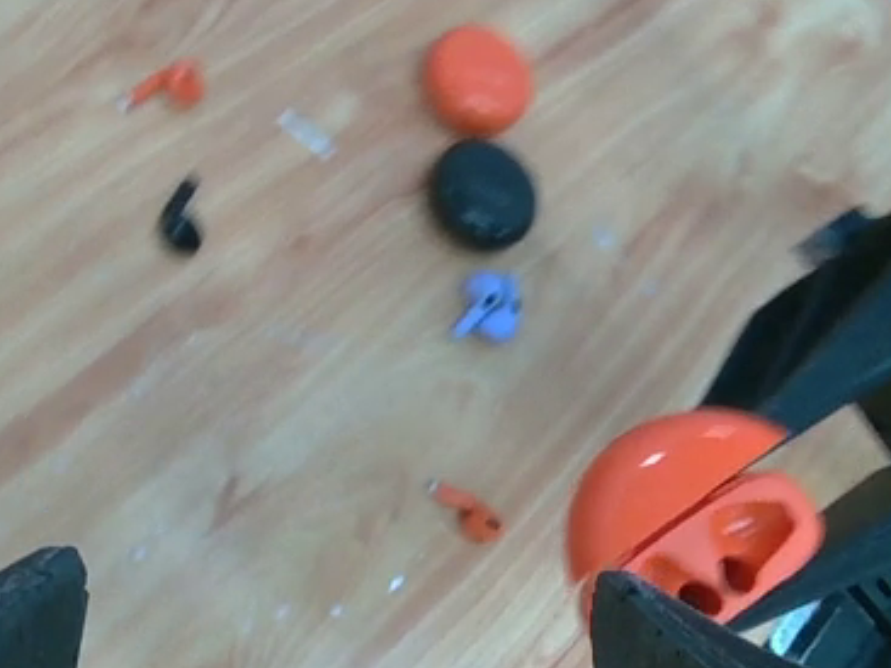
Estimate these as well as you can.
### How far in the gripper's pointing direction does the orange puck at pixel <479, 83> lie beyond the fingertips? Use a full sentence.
Measured along the approach axis, the fingertips are short of the orange puck at pixel <479, 83> by 304 mm.

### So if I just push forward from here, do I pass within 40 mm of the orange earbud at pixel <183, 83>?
No

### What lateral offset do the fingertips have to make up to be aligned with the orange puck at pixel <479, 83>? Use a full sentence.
Laterally, the orange puck at pixel <479, 83> lies away from the gripper tips by 56 mm right.

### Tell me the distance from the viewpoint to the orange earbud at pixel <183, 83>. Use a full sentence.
The distance between the camera and the orange earbud at pixel <183, 83> comes out to 368 mm.

